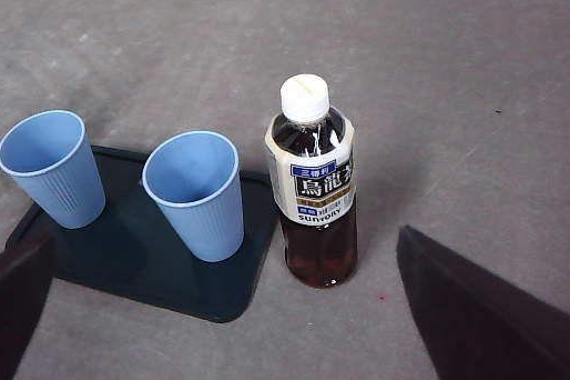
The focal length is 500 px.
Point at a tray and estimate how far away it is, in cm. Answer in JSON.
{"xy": [130, 253], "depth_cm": 49.5}
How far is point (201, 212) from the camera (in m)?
0.404
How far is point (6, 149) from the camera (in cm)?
47.8
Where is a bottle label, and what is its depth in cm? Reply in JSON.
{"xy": [314, 187], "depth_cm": 34.1}
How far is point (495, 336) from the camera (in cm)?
8.4
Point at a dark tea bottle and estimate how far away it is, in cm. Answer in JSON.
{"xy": [309, 137], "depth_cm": 32.7}
